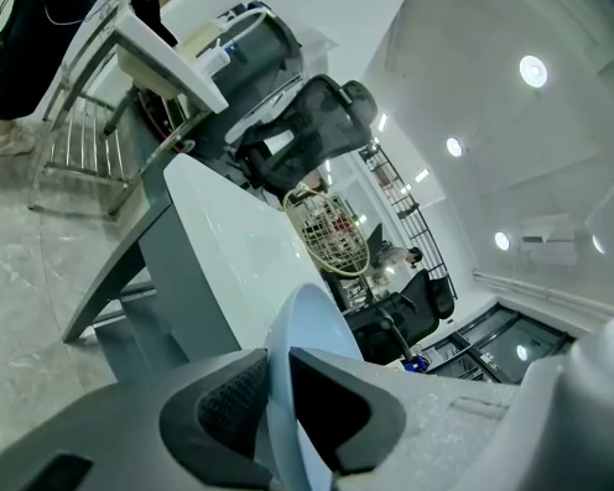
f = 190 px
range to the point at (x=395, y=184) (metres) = 5.983
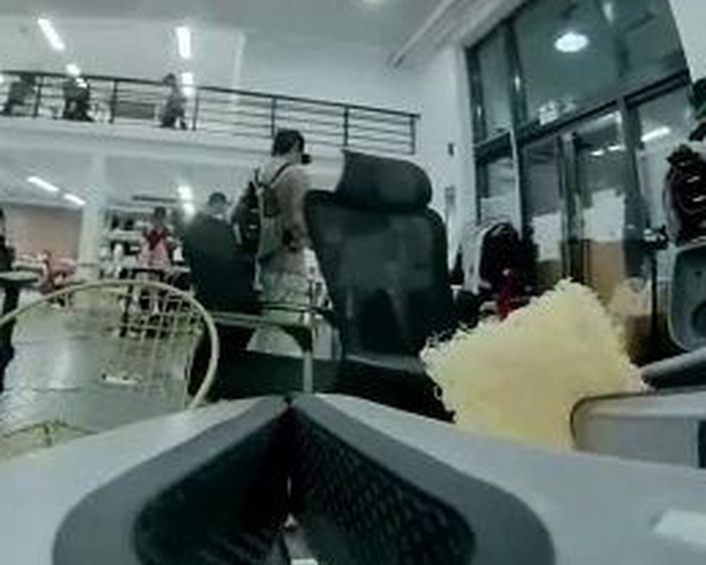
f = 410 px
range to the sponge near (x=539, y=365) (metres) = 0.182
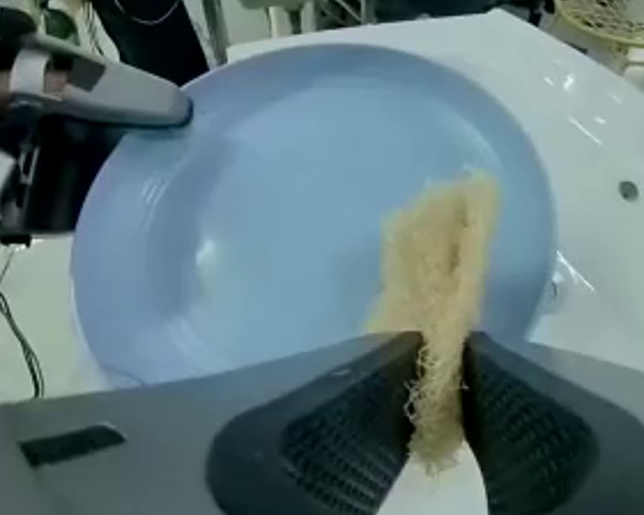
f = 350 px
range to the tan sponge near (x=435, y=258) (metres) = 0.114
